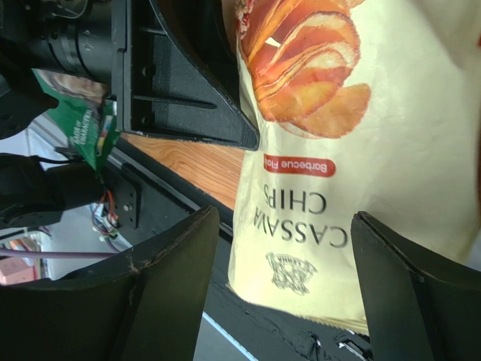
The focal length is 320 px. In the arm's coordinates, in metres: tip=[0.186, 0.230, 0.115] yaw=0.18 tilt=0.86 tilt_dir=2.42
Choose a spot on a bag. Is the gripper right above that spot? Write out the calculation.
Bag: at (365, 69)
Going straight down, the gripper lands at: (295, 210)
Error right in the image ≈ 0.028 m
Error up in the image ≈ 0.064 m
Image right, in the arm's axes = (cos(yaw), sin(yaw)) = (cos(0.18), sin(0.18)) = (0.984, 0.179)
Image up, in the arm's axes = (-sin(yaw), cos(yaw)) = (-0.179, 0.984)
Move = error right × image right + error up × image up = 0.028 × (0.984, 0.179) + 0.064 × (-0.179, 0.984) = (0.016, 0.068) m
Target = tip + move = (0.186, 0.230) + (0.016, 0.068) = (0.202, 0.298) m
Distance to move = √(0.016² + 0.068²) = 0.070 m
Lined up (within 0.02 m)? 0.070 ≥ 0.02, so no
